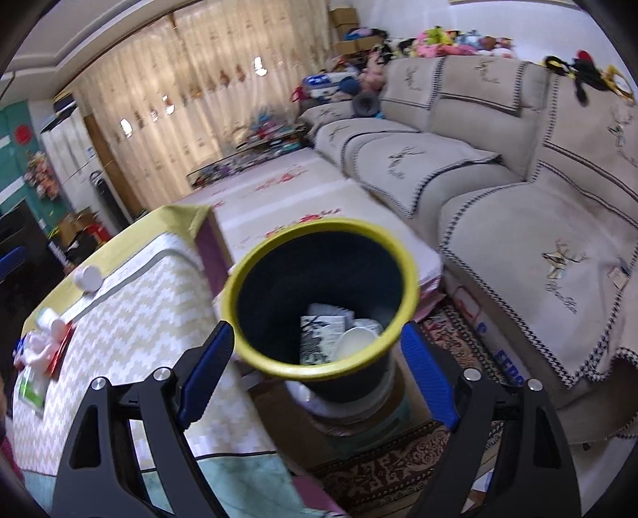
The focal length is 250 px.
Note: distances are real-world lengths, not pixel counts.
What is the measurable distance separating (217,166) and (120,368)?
2625 mm

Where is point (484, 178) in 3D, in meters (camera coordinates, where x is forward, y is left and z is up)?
(0.765, -0.663, 0.327)

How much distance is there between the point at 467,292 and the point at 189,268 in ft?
2.805

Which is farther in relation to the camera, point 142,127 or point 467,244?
point 142,127

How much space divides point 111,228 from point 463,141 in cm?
313.9

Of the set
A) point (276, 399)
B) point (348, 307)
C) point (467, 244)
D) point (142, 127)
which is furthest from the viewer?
point (142, 127)

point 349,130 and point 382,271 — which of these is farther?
point 349,130

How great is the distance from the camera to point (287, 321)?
41.3 centimetres

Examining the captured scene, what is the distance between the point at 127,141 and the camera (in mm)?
1939

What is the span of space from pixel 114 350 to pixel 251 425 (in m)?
0.193

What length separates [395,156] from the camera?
1.009 meters

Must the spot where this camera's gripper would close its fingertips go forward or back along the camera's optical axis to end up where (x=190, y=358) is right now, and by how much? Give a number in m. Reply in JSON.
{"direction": "back", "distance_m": 0.048}

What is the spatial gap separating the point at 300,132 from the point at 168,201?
1.782 meters

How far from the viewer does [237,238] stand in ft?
4.410

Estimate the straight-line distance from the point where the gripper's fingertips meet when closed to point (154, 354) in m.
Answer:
0.188

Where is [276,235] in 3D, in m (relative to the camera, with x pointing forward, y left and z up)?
(0.364, 0.061, 0.038)

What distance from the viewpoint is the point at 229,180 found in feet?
7.188

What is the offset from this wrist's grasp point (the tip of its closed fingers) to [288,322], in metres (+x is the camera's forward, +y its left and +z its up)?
(0.286, 0.051, -0.070)

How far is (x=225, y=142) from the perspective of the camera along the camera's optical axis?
2515 mm

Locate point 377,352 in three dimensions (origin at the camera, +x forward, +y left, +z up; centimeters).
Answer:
(20.3, -5.3, -8.1)

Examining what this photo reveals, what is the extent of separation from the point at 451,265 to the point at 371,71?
1.989 meters

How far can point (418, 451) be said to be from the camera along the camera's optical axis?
22.27 inches

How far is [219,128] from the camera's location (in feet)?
7.864

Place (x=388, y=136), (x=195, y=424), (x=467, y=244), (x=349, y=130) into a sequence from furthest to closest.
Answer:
(x=349, y=130) > (x=388, y=136) > (x=467, y=244) > (x=195, y=424)

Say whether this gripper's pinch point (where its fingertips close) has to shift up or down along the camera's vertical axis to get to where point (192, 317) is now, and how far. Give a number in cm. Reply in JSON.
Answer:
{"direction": "down", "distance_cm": 2.6}

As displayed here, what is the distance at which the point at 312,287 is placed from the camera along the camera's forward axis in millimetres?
414

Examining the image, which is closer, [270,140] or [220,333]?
[220,333]
